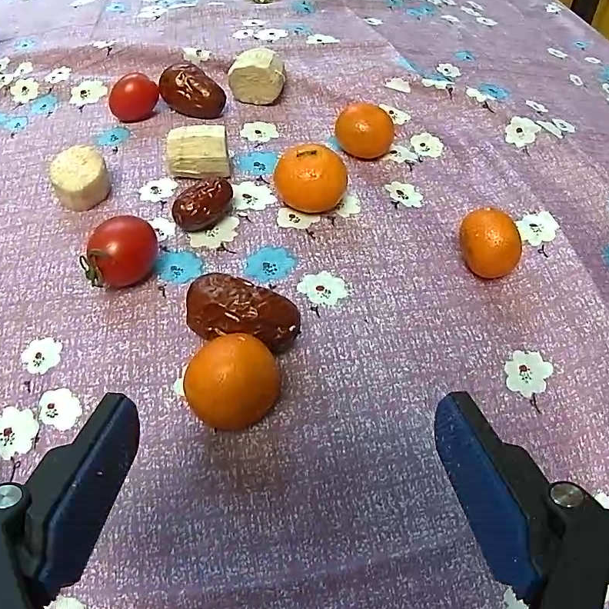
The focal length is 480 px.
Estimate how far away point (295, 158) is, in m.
0.22
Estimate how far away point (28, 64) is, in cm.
33.1
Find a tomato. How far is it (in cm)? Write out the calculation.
Location: (123, 249)
Edge pixels: (119, 215), (119, 287)
Apparent size = 287 - 215 = 72 px
True size ≈ 3.1 cm
Distance = focal length * true size / apparent size = 480 * 3.1 / 72 = 20.7 cm
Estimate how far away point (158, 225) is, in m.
0.23
